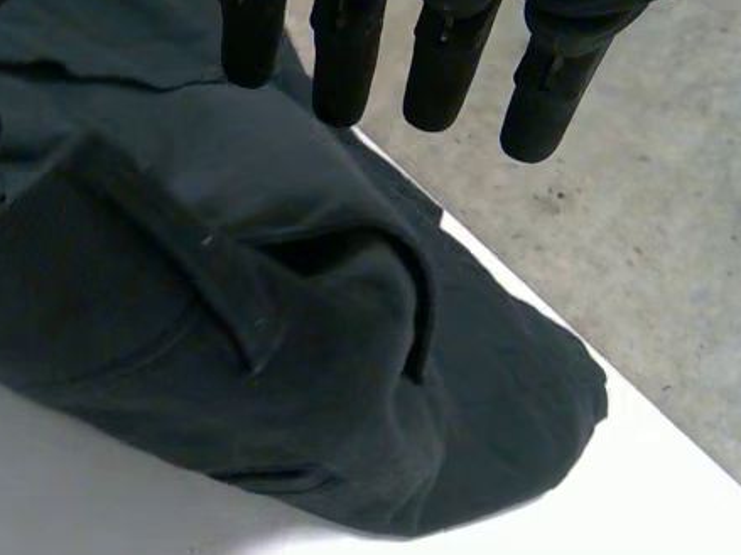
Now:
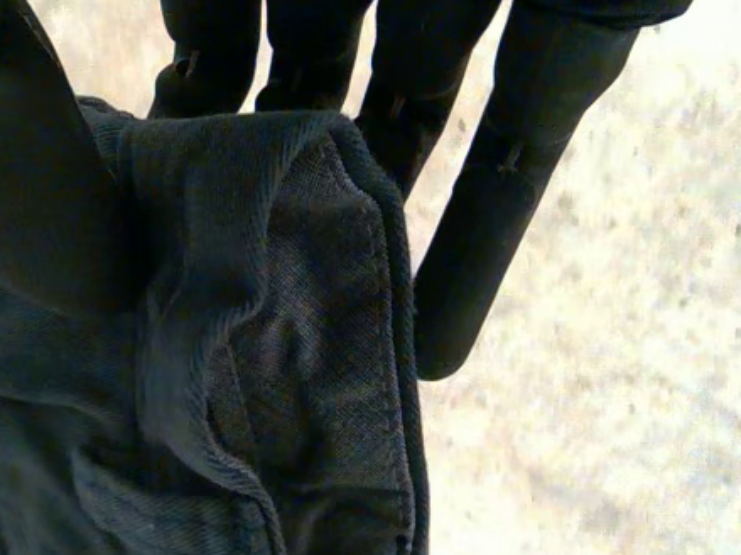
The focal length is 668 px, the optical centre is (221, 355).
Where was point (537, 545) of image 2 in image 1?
[717, 295]
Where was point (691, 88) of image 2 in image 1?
out of view
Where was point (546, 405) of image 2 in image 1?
out of view
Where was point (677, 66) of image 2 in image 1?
out of view
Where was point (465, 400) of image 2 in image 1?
[681, 104]
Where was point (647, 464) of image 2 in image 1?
out of view
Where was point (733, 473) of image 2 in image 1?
out of view
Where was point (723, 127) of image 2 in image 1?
out of view
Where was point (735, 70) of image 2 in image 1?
out of view
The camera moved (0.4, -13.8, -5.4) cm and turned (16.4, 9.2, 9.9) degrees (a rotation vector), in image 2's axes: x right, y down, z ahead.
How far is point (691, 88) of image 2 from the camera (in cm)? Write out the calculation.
Match in image 1: out of view, so can't triangulate
Depth ≈ 59.3 cm
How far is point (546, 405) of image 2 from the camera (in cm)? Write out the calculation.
Match in image 1: out of view, so can't triangulate
Depth ≈ 65.8 cm
